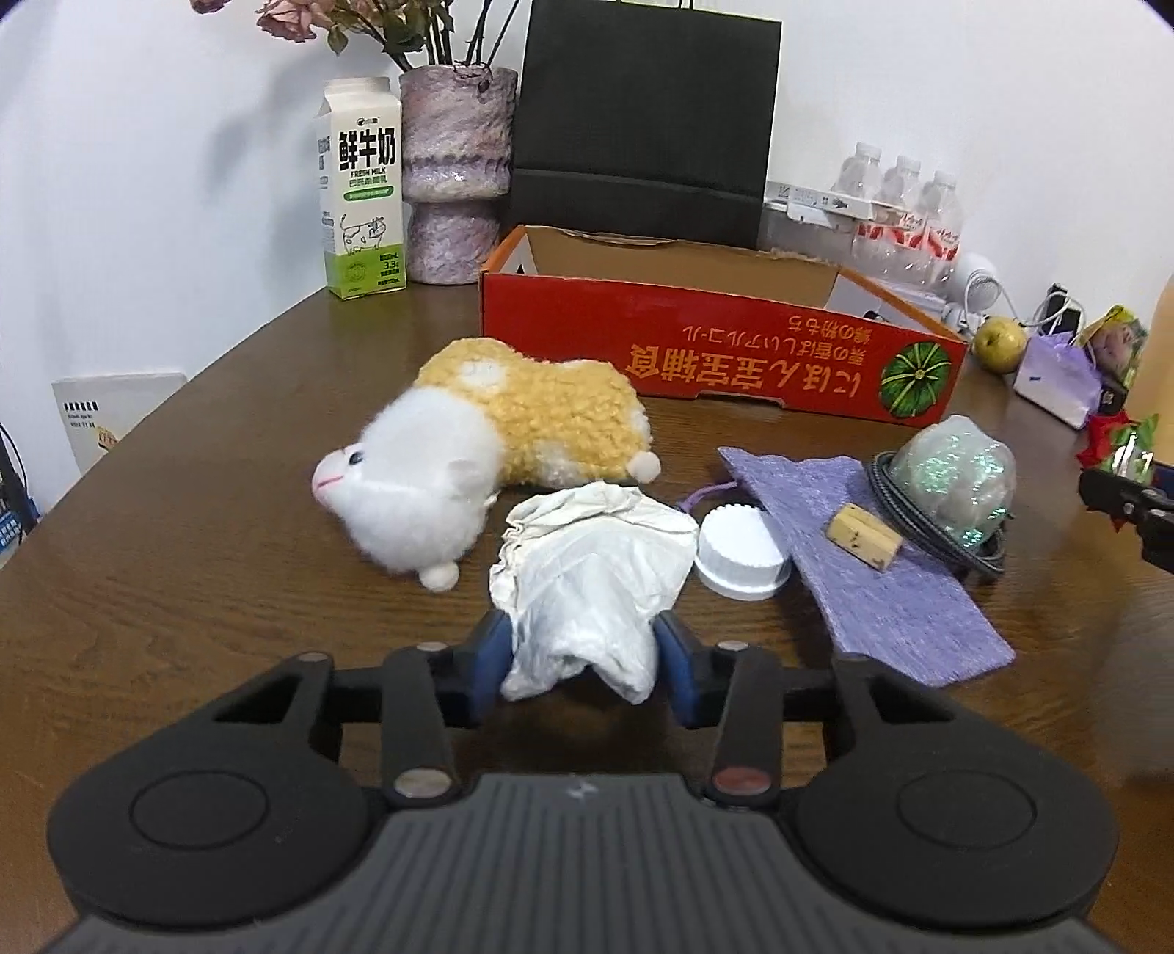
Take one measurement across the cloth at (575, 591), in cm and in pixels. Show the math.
Real size ≈ 6.1 cm
Edge pixels: (489, 588), (678, 595)
Apparent size = √((678 - 489)² + (595 - 588)²) = 189 px
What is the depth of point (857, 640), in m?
0.159
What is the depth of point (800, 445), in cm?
29.7
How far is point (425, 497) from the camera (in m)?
0.163
